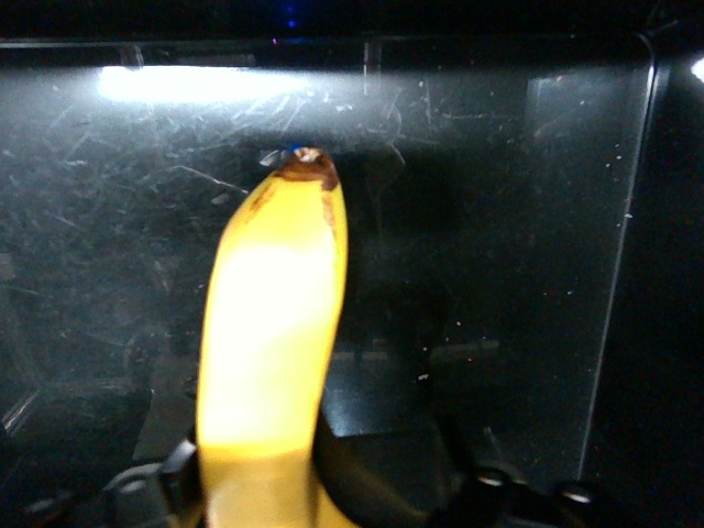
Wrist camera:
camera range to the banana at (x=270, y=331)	105 mm
